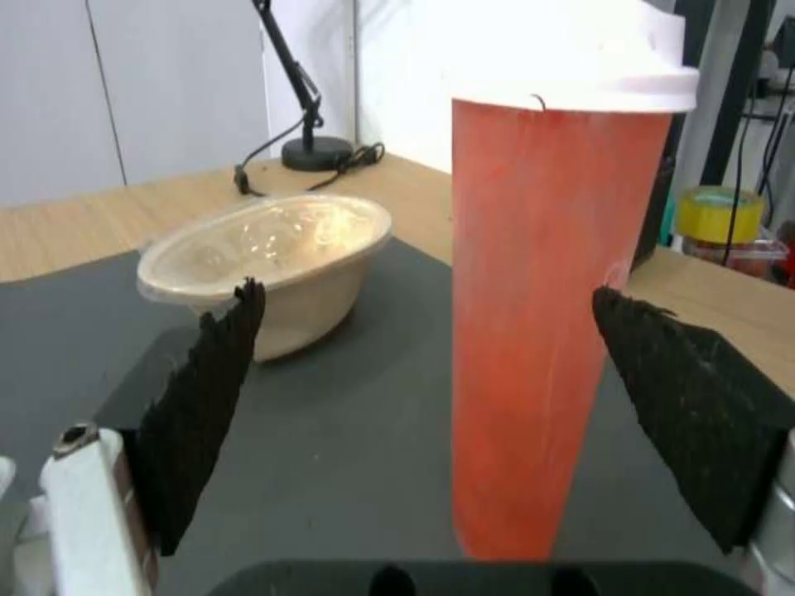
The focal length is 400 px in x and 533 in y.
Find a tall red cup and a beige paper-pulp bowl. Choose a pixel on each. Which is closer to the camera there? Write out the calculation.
Tall red cup: at (553, 183), depth ≈ 12.7 cm
Beige paper-pulp bowl: at (307, 245), depth ≈ 41.1 cm
Depths: 12.7 < 41.1
Closer to the camera: tall red cup
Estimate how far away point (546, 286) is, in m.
0.14
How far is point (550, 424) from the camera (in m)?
0.16
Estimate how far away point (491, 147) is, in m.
0.13
